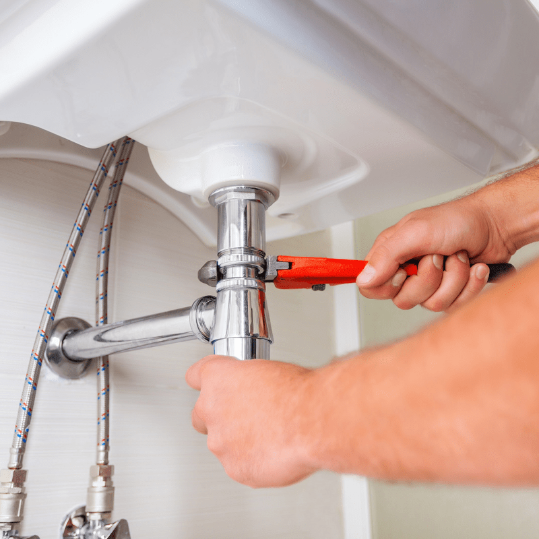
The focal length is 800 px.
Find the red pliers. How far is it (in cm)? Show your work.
Pixel: (335, 271)
Opposite edges: (266, 271), (515, 269)
Apparent size = √((515 − 266)² + (271 − 269)²) = 249 px
Real size ≈ 19.9 cm
Distance from the camera = focal length × real size ÷ apparent size = 800 × 19.9 ÷ 249 = 63.9 cm
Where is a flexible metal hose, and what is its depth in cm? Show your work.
Pixel: (104, 296)
Opposite edges: (98, 463), (125, 139)
Apparent size = √((125 − 98)² + (463 − 139)²) = 325 px
Real size ≈ 30.2 cm
Distance from the camera = focal length × real size ÷ apparent size = 800 × 30.2 ÷ 325 = 74.3 cm
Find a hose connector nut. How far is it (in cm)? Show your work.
Pixel: (100, 490)
Opposite edges: (99, 519), (102, 464)
Apparent size = √((102 − 99)² + (519 − 464)²) = 55 px
Real size ≈ 4.7 cm
Distance from the camera = focal length × real size ÷ apparent size = 800 × 4.7 ÷ 55 = 68.4 cm
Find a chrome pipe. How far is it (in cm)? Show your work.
Pixel: (242, 273)
Opposite edges: (240, 186), (242, 358)
Apparent size = √((242 − 240)² + (358 − 186)²) = 172 px
Real size ≈ 13.5 cm
Distance from the camera = focal length × real size ÷ apparent size = 800 × 13.5 ÷ 172 = 62.8 cm
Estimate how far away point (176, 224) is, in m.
0.881
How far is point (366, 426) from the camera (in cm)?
43.4
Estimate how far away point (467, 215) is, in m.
0.686
